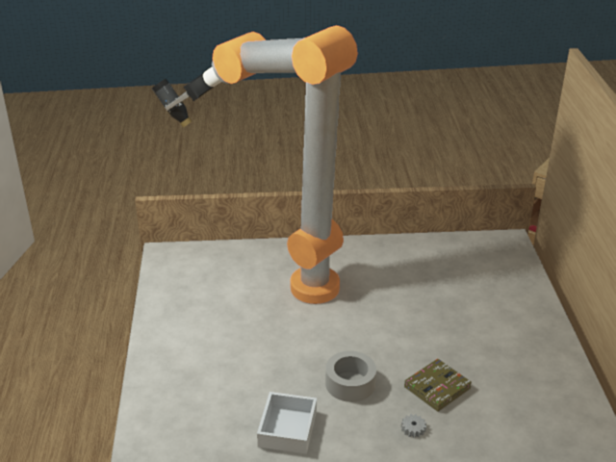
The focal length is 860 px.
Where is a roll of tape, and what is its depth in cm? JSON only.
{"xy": [350, 387], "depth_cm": 185.8}
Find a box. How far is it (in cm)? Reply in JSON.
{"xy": [437, 384], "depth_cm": 189.6}
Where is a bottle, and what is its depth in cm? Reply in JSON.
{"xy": [168, 98], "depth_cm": 224.0}
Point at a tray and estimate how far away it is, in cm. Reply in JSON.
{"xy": [287, 423], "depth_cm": 182.8}
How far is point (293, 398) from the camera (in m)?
1.843
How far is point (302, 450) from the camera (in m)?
1.759
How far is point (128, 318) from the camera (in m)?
3.118
